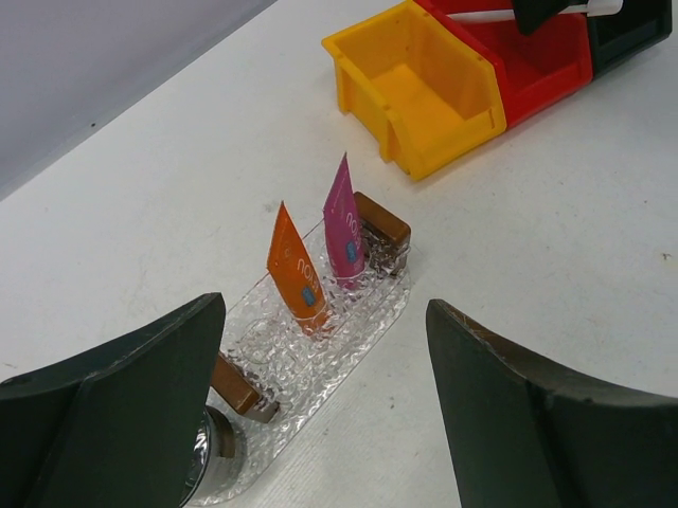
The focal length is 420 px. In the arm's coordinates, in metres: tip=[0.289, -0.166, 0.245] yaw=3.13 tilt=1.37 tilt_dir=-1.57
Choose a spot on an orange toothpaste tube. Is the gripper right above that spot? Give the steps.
Orange toothpaste tube: at (290, 267)
Going straight down, the gripper lands at: (355, 406)
Error right in the picture ~ -0.033 m
Error up in the picture ~ 0.065 m
Picture right, in the arm's axes = (cos(yaw), sin(yaw)) = (cos(3.13), sin(3.13)) = (-1.000, 0.012)
Picture up, in the arm's axes = (-sin(yaw), cos(yaw)) = (-0.012, -1.000)
Move = error right * picture right + error up * picture up = -0.033 * (-1.000, 0.012) + 0.065 * (-0.012, -1.000) = (0.032, -0.065) m
Goal = tip + move = (0.289, -0.166) + (0.032, -0.065) = (0.321, -0.231) m
Length of the move = sqrt(0.032**2 + (-0.065)**2) = 0.072 m
Lined up (within 0.02 m)? 0.072 >= 0.02, so no
